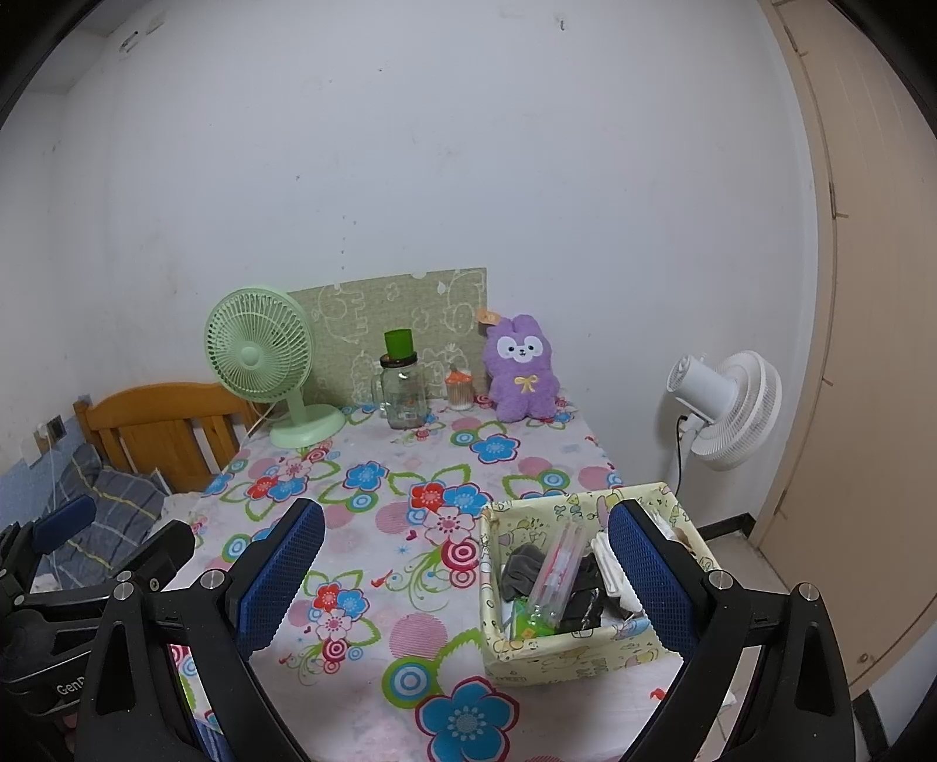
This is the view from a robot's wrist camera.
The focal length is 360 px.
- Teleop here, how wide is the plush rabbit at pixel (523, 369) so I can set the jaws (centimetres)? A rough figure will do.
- Just about 12 cm.
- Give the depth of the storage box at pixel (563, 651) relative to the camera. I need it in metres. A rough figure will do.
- Looks like 0.19 m.
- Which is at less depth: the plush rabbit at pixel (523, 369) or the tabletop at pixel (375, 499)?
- The tabletop sits closer.
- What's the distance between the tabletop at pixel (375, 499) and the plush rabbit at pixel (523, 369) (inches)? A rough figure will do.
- My estimate is 14 in.
